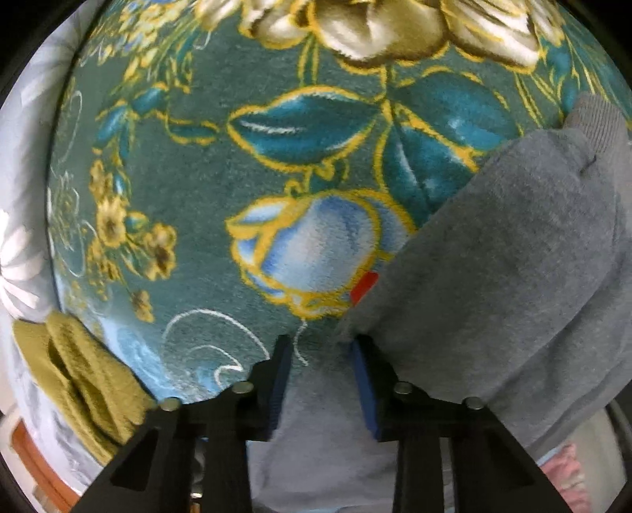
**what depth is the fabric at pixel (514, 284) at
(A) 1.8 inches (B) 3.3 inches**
B

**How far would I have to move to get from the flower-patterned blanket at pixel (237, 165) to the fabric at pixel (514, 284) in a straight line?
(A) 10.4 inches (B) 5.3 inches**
B

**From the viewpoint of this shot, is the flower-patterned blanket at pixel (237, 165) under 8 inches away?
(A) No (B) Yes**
B

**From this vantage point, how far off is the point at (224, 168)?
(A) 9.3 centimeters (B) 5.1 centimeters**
A

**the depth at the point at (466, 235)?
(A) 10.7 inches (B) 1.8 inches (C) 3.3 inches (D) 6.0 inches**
C

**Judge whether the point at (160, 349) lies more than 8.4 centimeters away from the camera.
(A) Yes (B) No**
A

